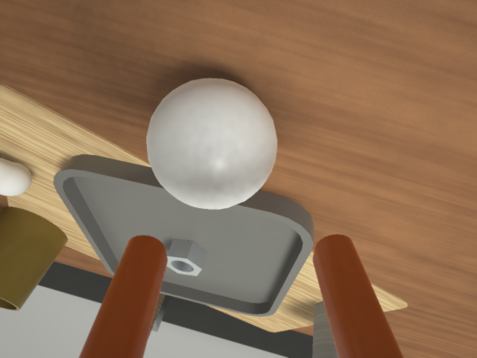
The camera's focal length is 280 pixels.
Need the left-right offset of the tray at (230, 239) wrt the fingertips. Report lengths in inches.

left: 0.3 inches

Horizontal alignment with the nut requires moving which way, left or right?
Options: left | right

left

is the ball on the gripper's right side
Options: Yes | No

No

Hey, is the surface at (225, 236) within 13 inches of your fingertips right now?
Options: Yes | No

Yes

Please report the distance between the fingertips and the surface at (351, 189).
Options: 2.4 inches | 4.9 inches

4.9 inches

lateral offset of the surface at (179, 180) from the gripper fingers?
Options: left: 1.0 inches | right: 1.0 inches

left: 1.0 inches

